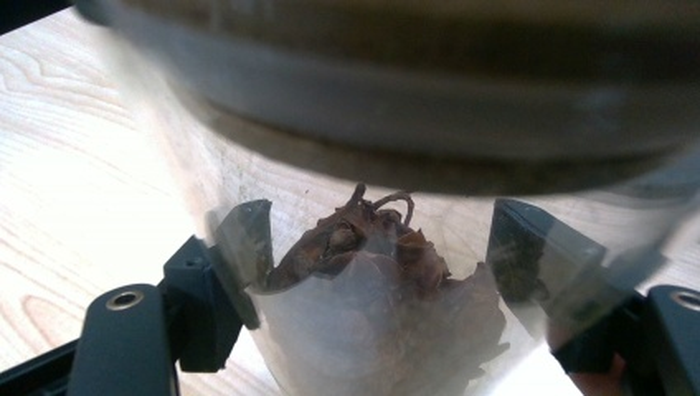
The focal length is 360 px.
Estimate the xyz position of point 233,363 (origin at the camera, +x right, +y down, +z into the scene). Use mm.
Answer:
(-49, 70, 150)

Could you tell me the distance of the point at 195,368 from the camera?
0.074 m

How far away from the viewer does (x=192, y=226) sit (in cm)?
19.5

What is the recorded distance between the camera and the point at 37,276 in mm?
175

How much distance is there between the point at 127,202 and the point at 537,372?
21.9 centimetres

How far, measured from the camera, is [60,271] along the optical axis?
6.94 inches

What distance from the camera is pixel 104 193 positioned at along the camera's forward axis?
0.206m

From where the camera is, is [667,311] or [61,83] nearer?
[667,311]

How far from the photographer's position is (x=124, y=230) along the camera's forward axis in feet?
0.627

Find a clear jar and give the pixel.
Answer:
[372, 314]

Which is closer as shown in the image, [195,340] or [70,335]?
[195,340]

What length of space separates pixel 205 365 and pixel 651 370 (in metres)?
0.083

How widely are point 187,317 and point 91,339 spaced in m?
0.020

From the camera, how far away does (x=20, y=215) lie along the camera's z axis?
19.7 cm

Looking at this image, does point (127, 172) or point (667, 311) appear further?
point (127, 172)

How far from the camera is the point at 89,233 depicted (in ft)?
0.624

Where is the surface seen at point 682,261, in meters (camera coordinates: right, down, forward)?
(0.167, 0.032, 0.179)

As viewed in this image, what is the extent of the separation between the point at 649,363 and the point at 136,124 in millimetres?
281
